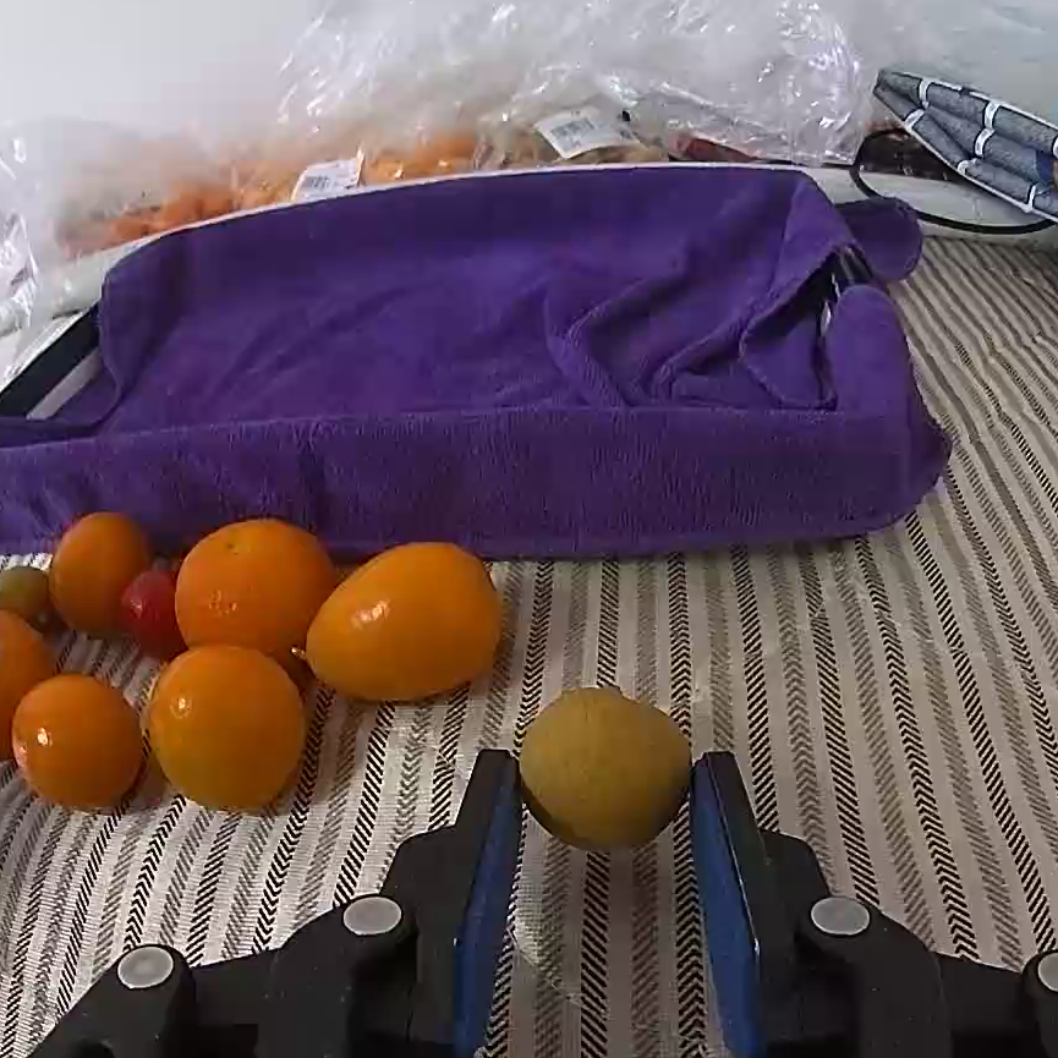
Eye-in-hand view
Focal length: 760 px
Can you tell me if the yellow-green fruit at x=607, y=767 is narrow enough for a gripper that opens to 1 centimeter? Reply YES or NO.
NO.

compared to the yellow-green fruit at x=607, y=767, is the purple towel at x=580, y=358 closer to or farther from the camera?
farther

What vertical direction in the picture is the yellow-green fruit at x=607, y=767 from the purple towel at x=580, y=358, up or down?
down

